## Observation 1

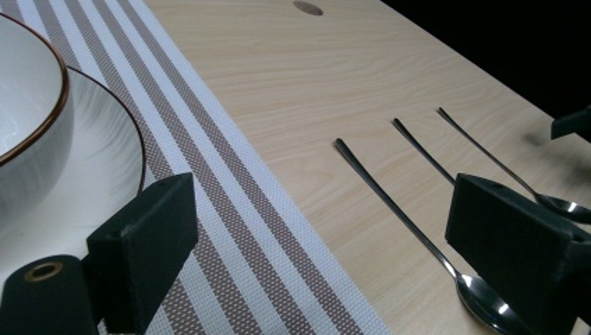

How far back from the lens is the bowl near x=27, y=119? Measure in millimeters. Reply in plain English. Depth: 129 millimeters.
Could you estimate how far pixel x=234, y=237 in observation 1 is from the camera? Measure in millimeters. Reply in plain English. Somewhere near 172 millimeters.
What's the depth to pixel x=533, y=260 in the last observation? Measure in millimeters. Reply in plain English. The camera is 67 millimeters from pixel x=533, y=260 in the last observation.
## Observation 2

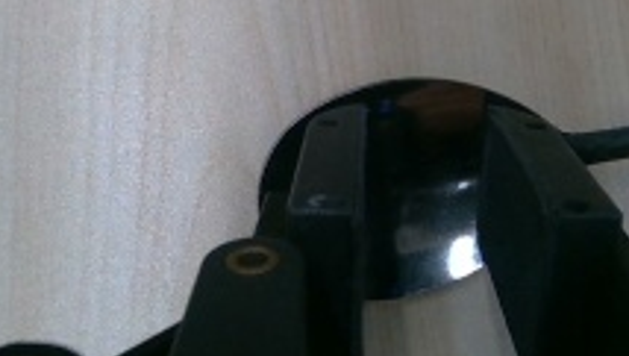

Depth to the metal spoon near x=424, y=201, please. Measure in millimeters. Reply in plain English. 96 millimeters.
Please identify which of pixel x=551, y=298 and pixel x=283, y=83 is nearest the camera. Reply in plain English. Pixel x=551, y=298, by the look of it.
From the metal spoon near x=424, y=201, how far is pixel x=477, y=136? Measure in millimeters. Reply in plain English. Estimated: 13 millimeters.
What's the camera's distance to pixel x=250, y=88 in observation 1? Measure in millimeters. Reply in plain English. Pixel x=250, y=88 in observation 1 sits about 273 millimeters away.
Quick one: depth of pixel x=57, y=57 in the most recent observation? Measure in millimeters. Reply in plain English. Depth: 113 millimeters.
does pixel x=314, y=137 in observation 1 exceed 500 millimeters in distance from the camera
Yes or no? No.
